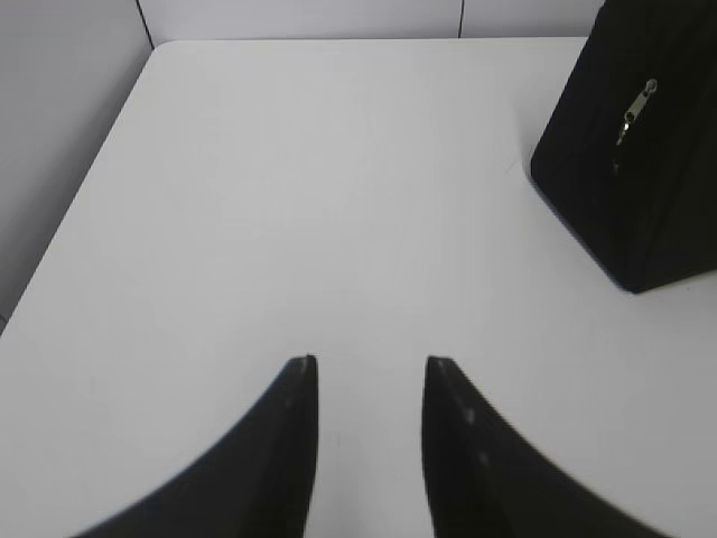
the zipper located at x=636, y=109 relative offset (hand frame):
17.7cm to the right, 2.9cm up, 27.0cm forward.
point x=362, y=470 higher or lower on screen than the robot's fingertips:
Lower.
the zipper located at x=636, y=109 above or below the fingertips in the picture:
Above.
